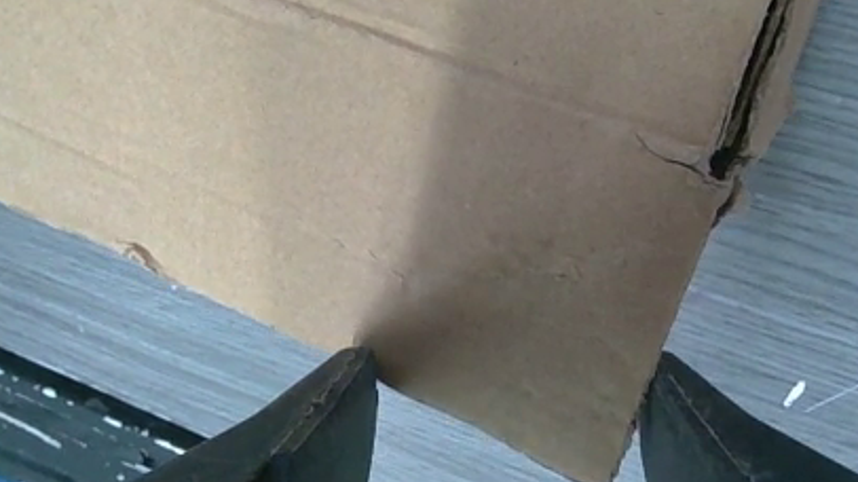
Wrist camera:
Measured left/right from the fingertips, the box at <402, 45> sits 0.6 inches to the left.
The range from the camera to the box at <402, 45> is 5.0 inches.
